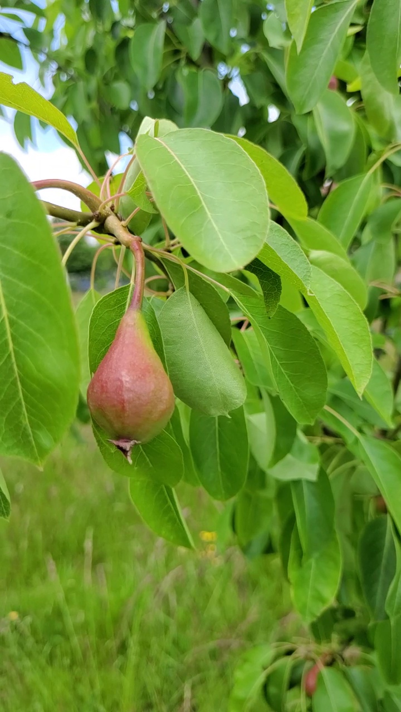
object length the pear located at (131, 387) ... 5.4 centimeters
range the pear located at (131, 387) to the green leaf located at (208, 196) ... 7.0 centimeters
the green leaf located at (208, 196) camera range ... 24.2 centimeters
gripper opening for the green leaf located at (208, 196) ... 3.4 centimeters
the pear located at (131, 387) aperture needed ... 2.9 centimeters
